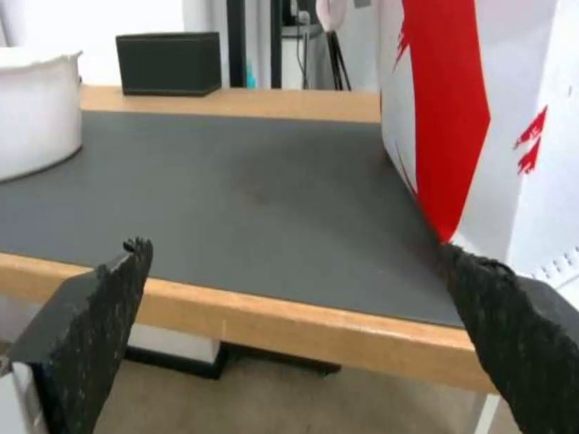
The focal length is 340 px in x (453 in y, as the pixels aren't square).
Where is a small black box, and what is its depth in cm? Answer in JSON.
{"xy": [160, 64], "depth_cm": 74.5}
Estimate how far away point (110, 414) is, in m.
1.135
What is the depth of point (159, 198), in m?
0.350
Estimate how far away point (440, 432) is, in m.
1.053
